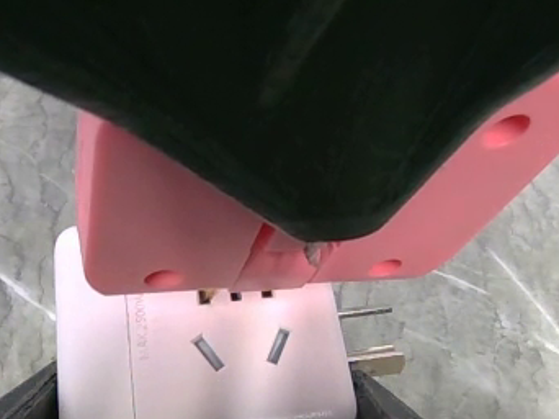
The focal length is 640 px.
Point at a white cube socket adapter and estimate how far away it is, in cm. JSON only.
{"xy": [200, 398], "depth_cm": 12.0}
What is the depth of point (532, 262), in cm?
20.1
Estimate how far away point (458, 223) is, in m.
0.099
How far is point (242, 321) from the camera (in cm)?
12.7
